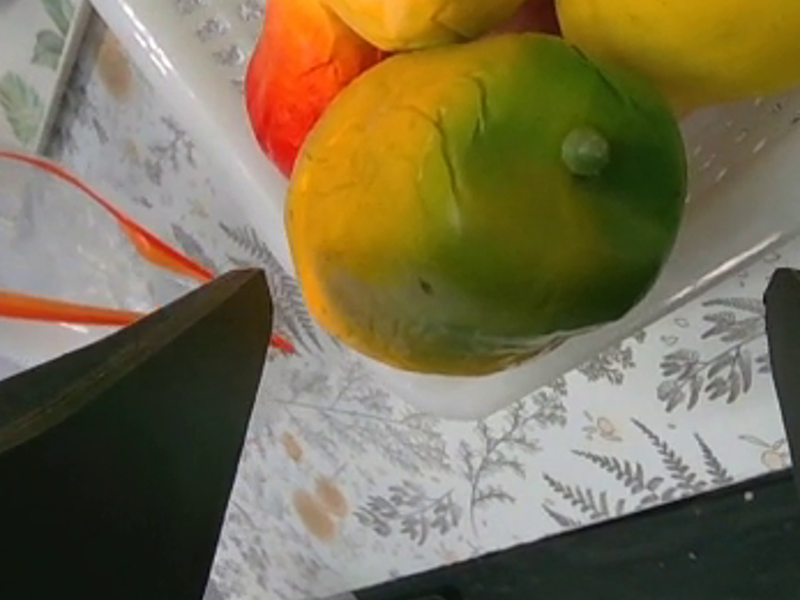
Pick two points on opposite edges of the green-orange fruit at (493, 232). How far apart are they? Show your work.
Actual span ≈ 4.9 cm
Opposite edges: (456, 46), (520, 360)
Span in the image = √((520 - 456)² + (360 - 46)²) = 320 px
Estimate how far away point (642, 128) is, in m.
0.130
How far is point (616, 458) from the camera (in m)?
0.369
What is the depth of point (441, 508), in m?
0.475
